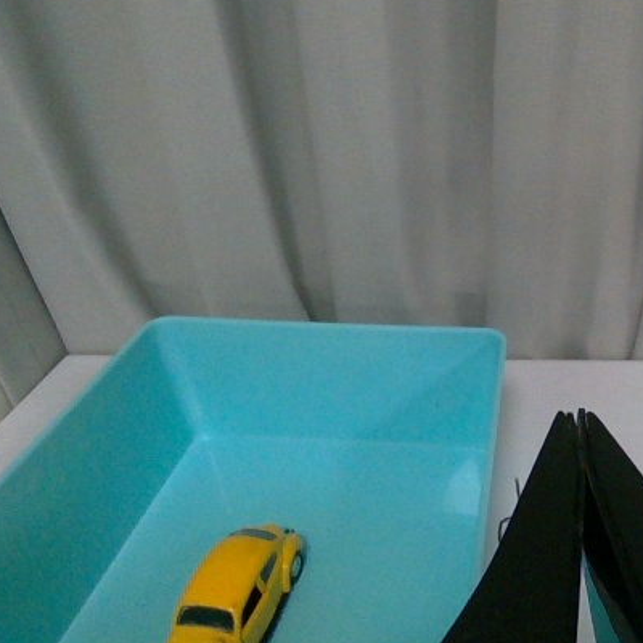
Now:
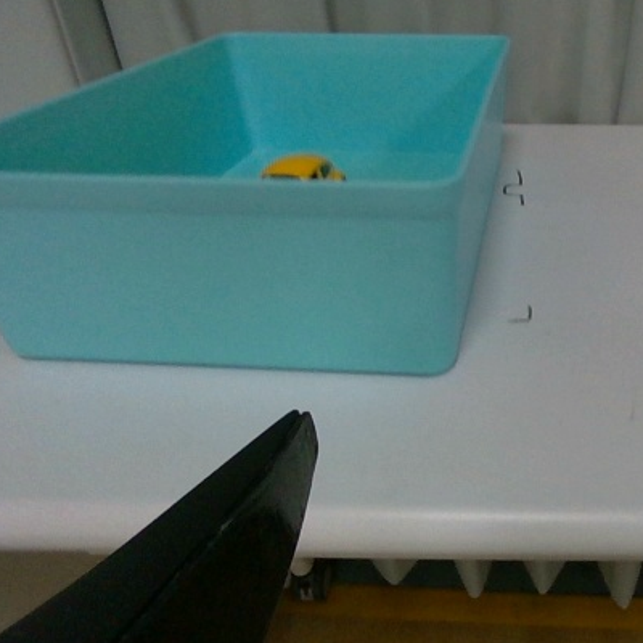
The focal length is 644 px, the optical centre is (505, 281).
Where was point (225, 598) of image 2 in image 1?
on the gripper
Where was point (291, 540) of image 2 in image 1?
on the gripper
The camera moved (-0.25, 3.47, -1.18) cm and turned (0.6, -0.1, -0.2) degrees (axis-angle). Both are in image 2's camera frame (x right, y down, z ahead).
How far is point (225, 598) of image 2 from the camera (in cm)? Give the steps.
Match in image 1: it moves with the camera, so can't triangulate
Depth by eye ≈ 7.5 cm
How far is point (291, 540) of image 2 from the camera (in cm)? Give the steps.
Match in image 1: it moves with the camera, so can't triangulate
Depth by eye ≈ 9.0 cm
